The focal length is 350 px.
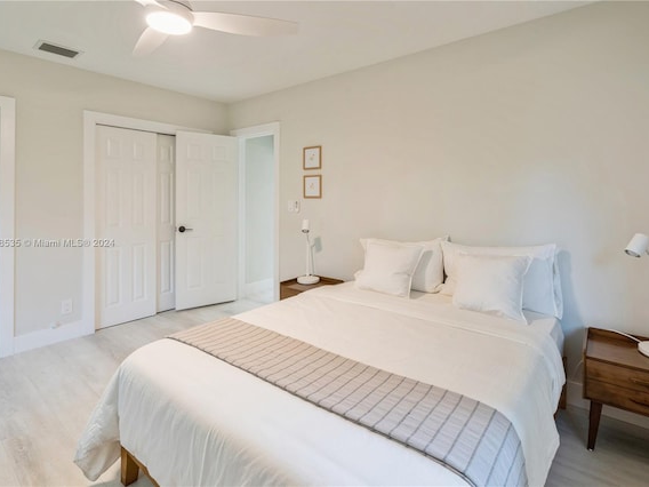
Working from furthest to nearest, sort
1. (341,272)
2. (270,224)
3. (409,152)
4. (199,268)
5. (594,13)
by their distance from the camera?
1. (270,224)
2. (199,268)
3. (341,272)
4. (409,152)
5. (594,13)

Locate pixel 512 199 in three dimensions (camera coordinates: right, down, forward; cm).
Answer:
(129, -30, 238)

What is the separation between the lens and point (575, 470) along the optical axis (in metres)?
1.67

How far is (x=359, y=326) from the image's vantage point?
1895 mm

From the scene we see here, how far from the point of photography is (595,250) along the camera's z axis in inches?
82.8

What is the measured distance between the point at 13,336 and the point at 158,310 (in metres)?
1.23

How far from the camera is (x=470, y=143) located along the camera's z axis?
2554 mm

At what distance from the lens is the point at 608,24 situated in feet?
6.64

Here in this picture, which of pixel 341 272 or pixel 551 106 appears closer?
pixel 551 106

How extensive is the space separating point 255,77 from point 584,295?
10.6 feet

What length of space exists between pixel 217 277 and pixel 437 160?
9.48 feet

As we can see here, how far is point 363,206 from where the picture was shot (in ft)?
10.4

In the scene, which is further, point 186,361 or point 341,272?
point 341,272

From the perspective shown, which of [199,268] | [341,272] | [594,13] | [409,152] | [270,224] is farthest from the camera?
[270,224]

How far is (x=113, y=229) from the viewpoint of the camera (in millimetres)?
3547

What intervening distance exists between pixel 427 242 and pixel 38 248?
128 inches

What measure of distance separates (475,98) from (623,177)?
105 cm

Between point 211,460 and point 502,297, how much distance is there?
167cm

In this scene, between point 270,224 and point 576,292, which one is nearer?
point 576,292

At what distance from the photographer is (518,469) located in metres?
1.05

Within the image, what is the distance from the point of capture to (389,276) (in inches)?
98.5

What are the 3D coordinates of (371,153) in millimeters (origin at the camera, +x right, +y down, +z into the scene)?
(419, -787, 3091)

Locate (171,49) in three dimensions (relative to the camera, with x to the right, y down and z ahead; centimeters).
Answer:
(-120, -153, 283)
